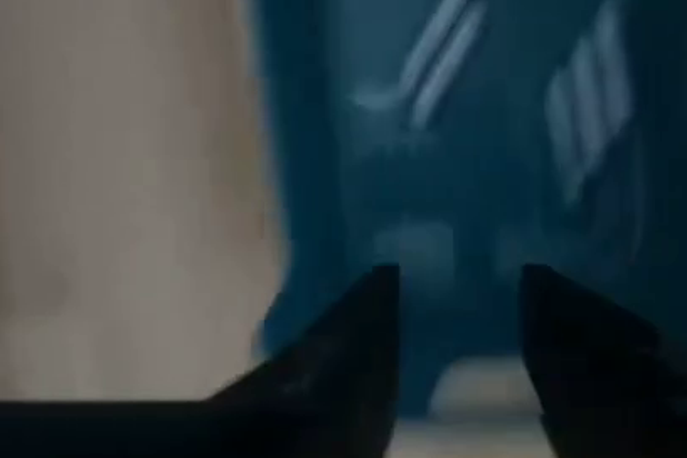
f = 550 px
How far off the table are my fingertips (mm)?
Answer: The drop is 107 mm.
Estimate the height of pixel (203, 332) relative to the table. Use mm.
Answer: Its height is 0 mm.
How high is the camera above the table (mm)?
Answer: It's 215 mm up.
